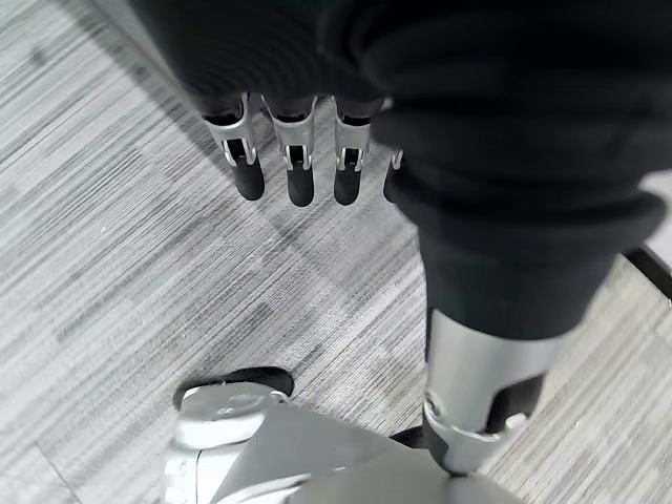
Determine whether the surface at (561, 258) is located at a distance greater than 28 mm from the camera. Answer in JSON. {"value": true}
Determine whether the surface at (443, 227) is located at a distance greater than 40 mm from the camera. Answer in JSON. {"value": true}
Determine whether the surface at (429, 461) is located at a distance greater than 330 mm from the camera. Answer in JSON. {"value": false}
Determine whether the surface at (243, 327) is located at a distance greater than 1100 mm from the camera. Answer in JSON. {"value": false}
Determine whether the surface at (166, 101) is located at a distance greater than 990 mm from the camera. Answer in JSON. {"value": false}
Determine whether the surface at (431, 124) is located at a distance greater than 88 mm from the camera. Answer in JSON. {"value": false}
